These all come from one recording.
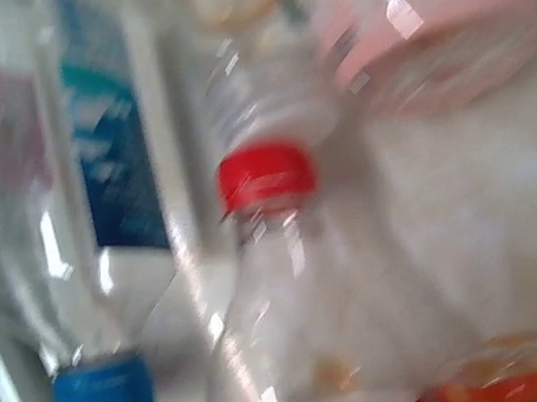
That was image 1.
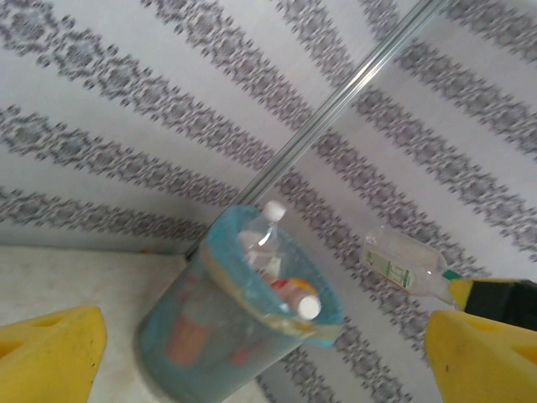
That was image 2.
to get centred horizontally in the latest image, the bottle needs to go left.
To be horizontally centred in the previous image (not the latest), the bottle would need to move right.
